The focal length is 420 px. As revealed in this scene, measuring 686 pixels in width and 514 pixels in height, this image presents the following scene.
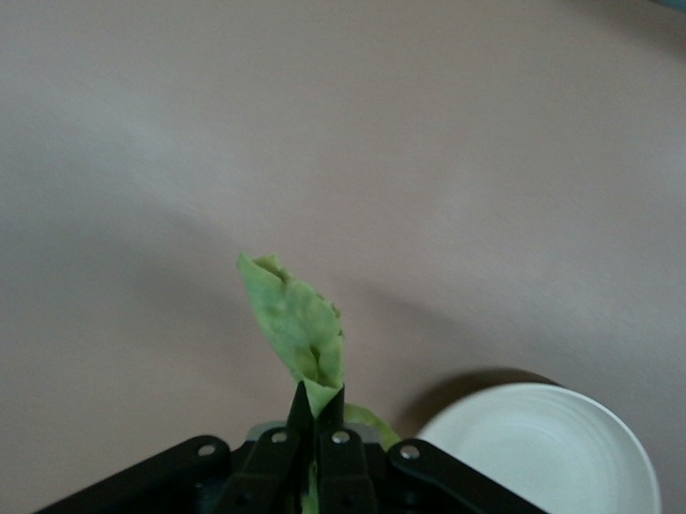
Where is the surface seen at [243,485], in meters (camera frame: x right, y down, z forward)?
(-0.022, 0.049, 0.090)

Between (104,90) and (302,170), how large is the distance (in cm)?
15.8

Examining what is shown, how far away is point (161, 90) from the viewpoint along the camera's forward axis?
30.5 centimetres

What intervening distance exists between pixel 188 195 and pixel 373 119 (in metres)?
0.15

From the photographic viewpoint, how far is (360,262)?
1.033 ft

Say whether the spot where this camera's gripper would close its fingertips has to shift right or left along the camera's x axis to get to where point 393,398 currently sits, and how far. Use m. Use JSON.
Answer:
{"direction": "right", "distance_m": 0.047}

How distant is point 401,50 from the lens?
1.001 ft

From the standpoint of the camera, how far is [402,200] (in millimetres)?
312

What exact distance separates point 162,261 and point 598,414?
1.129ft

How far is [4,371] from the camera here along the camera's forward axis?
1.039ft

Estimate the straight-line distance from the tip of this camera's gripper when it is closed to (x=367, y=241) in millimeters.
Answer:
170

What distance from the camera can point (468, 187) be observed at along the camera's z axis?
312mm

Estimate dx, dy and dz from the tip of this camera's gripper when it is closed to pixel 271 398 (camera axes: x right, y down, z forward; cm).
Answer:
(-4.7, 4.4, 15.6)

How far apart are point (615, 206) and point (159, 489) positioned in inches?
13.55

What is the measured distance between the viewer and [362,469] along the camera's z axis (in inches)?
3.92

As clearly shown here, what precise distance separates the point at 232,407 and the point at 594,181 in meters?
0.33

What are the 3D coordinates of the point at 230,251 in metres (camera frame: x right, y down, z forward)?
(-0.087, -0.008, 0.313)

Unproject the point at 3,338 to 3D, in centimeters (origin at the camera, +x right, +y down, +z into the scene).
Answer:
(-26.2, 5.9, 31.5)

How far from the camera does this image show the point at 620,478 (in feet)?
1.02

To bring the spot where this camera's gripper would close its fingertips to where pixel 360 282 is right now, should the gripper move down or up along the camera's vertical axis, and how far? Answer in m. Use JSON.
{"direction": "up", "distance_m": 0.047}

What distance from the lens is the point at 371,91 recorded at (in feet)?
1.01

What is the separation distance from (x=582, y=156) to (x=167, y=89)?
12.37 inches
